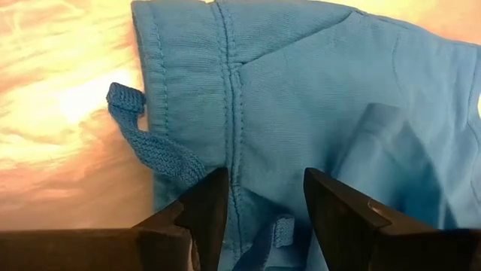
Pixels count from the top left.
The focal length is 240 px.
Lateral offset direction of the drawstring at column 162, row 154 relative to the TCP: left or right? Pretty sure it's left.
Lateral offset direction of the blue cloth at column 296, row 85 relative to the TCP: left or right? Pretty sure it's right.
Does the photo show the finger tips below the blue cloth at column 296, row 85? Yes.
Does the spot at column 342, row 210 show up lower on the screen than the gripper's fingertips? Yes.
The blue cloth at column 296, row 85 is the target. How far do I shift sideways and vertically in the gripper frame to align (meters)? It's 0.019 m right and 0.037 m up.
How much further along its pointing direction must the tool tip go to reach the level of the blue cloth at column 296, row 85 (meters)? Around 0.039 m to go.
